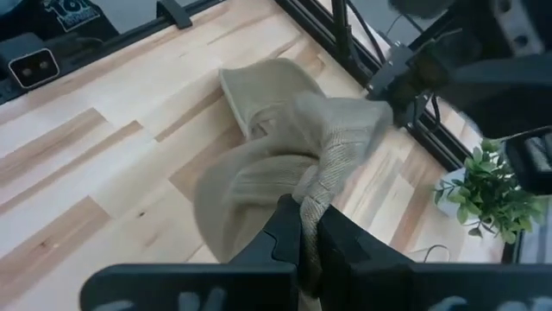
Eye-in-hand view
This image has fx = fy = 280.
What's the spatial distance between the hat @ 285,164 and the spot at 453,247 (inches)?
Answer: Around 20.3 in.
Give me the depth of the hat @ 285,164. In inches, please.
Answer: Estimated at 5.0 in.
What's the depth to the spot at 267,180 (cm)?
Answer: I'd estimate 13.0 cm.
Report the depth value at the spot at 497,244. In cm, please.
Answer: 55.0 cm.
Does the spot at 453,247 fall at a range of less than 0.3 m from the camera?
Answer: No
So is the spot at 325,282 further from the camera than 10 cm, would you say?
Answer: No
